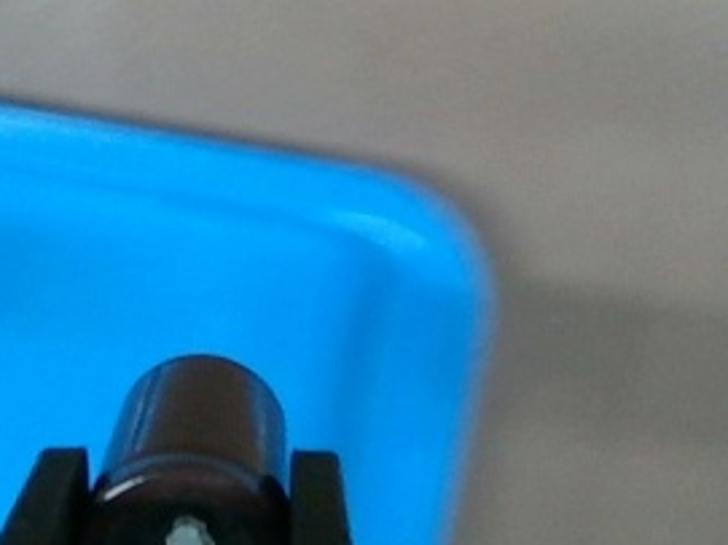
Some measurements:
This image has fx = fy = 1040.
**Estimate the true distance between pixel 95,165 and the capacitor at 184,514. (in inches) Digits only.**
5.8

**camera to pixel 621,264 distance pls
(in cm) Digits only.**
29.9

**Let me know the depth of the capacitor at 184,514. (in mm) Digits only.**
139

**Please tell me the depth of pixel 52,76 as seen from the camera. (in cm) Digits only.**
28.8

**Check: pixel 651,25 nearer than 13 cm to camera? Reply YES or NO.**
NO

